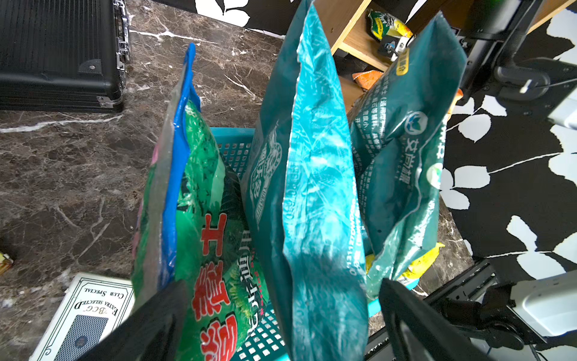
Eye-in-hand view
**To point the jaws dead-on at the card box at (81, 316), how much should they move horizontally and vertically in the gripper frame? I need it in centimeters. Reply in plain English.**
To line the gripper up with the card box at (81, 316) in its own frame, it should move 20.9 cm to the left and 12.8 cm down.

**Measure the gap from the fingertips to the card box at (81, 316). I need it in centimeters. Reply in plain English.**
Measured from the fingertips, the card box at (81, 316) is 25.3 cm away.

